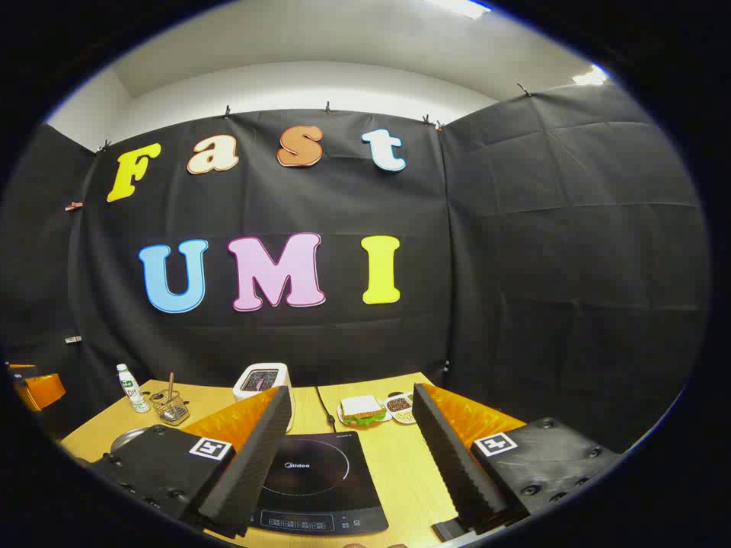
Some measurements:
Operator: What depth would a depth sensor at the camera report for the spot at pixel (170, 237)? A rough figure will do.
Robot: Approximately 76cm.
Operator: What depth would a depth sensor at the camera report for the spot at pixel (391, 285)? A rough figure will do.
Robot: Approximately 103cm.
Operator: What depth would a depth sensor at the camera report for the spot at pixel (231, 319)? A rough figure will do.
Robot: Approximately 85cm.
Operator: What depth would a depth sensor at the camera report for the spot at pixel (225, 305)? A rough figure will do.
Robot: Approximately 84cm.
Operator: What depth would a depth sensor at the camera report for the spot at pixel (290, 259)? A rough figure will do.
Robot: Approximately 91cm.
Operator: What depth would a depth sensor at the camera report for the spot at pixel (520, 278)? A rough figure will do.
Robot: Approximately 81cm.
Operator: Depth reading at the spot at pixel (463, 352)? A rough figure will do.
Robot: Approximately 104cm.
